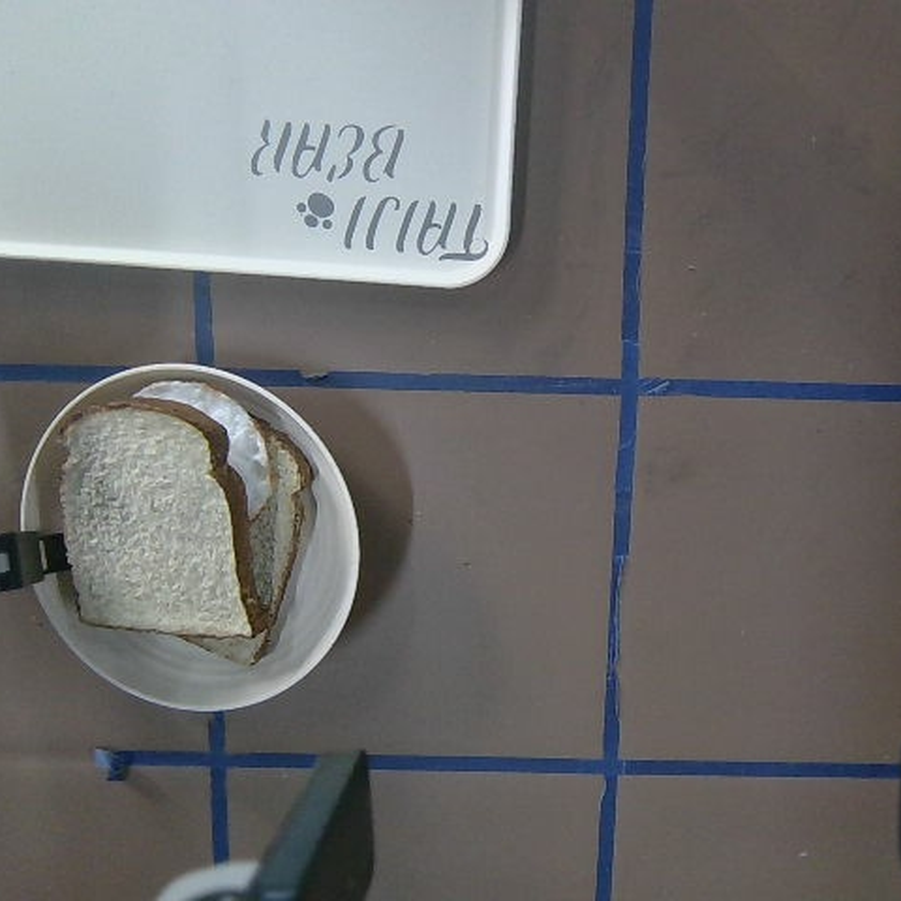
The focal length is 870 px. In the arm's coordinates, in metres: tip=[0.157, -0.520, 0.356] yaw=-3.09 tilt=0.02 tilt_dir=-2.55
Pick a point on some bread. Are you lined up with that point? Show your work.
Bread: at (154, 507)
Spot straight below the gripper: (576, 488)
Gap right in the picture ≈ -0.227 m
Gap up in the picture ≈ 0.002 m
Picture right, in the arm's axes = (cos(yaw), sin(yaw)) = (cos(-3.09), sin(-3.09)) = (-0.999, -0.052)
Picture up, in the arm's axes = (-sin(yaw), cos(yaw)) = (0.052, -0.999)
Move = gap right × picture right + gap up × picture up = -0.227 × (-0.999, -0.052) + 0.002 × (0.052, -0.999) = (0.227, 0.010) m
New position = tip + move = (0.157, -0.520) + (0.227, 0.010) = (0.384, -0.510) m
Length of the move = √(0.227² + 0.010²) = 0.227 m
Lined up (within 0.02 m)? 0.227 ≥ 0.02, so no
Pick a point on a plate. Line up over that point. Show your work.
Plate: at (167, 671)
Spot straight below the gripper: (576, 488)
Gap right in the picture ≈ -0.242 m
Gap up in the picture ≈ -0.101 m
Picture right, in the arm's axes = (cos(yaw), sin(yaw)) = (cos(-3.09), sin(-3.09)) = (-0.999, -0.052)
Picture up, in the arm's axes = (-sin(yaw), cos(yaw)) = (0.052, -0.999)
Move = gap right × picture right + gap up × picture up = -0.242 × (-0.999, -0.052) + (-0.101) × (0.052, -0.999) = (0.237, 0.113) m
New position = tip + move = (0.157, -0.520) + (0.237, 0.113) = (0.394, -0.407) m
Length of the move = √(0.237² + 0.113²) = 0.263 m
Lined up before the move (within 0.02 m)? 0.263 ≥ 0.02, so no
